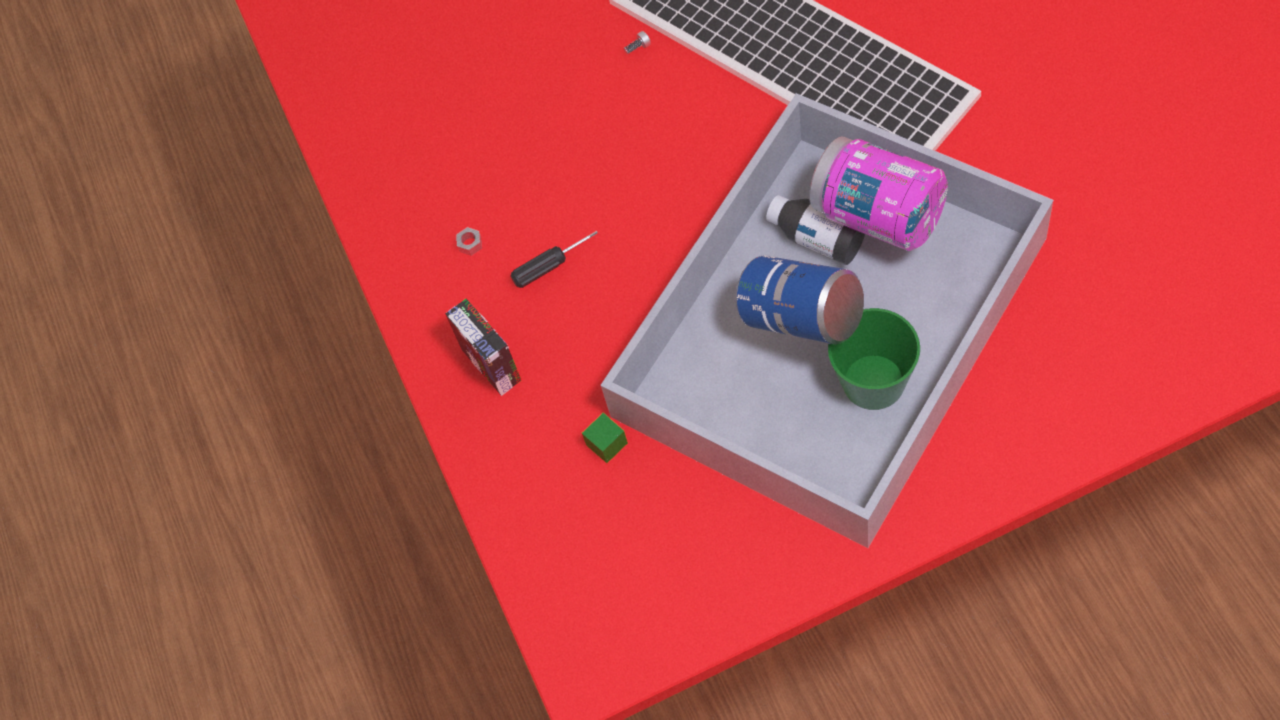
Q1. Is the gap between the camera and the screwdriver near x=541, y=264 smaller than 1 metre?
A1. No

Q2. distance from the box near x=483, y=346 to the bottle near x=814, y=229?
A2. A straight line from the box near x=483, y=346 to the bottle near x=814, y=229 would be 0.37 metres long.

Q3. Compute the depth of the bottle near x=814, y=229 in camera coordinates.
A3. The depth at the bottle near x=814, y=229 is 1.76 metres.

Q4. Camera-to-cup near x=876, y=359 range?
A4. Looking through the camera, the cup near x=876, y=359 is about 1.72 metres away.

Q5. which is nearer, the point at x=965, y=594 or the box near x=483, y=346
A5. Of the point at x=965, y=594 and the box near x=483, y=346, the shallower in depth is the box near x=483, y=346.

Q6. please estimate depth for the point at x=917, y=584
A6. The range from the camera to the point at x=917, y=584 is 2.38 metres.

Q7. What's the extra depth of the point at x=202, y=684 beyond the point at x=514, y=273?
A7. The range offset of the point at x=202, y=684 beyond the point at x=514, y=273 is 0.64 metres.

